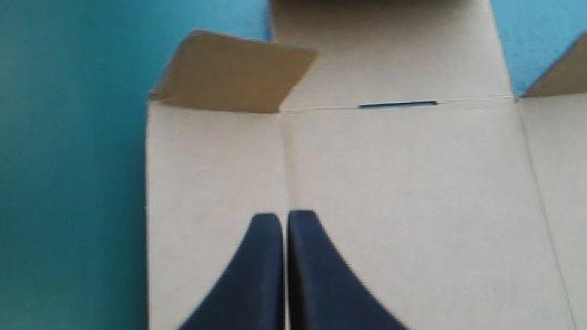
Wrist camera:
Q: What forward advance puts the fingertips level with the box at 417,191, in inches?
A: Approx. 9.0 in
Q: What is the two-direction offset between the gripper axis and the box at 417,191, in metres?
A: 0.094 m to the right and 0.114 m down
